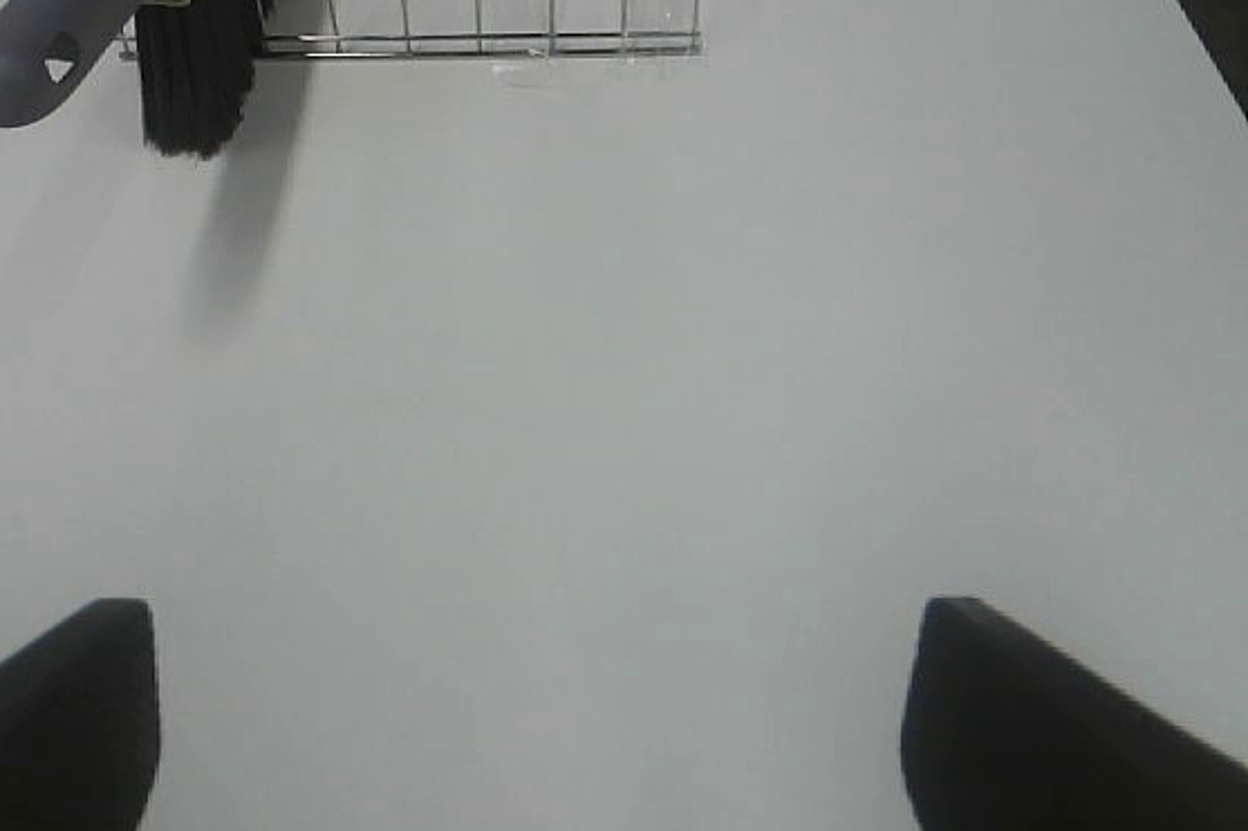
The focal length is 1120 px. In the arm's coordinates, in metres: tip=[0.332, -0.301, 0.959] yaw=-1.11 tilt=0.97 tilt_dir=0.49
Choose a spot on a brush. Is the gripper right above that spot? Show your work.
Brush: at (108, 3)
Where the gripper would land: below the picture
Offset right in the picture ≈ -0.138 m
Offset up in the picture ≈ 0.272 m
Picture right, in the arm's axes = (cos(yaw), sin(yaw)) = (cos(-1.11), sin(-1.11)) = (0.445, -0.896)
Picture up, in the arm's axes = (-sin(yaw), cos(yaw)) = (0.896, 0.445)
Move = offset right × picture right + offset up × picture up = -0.138 × (0.445, -0.896) + 0.272 × (0.896, 0.445) = (0.182, 0.245) m
Target = tip + move = (0.332, -0.301) + (0.182, 0.245) = (0.514, -0.056) m
Distance to move = √(0.182² + 0.245²) = 0.305 m
Lined up (within 0.02 m)? 0.305 ≥ 0.02, so no
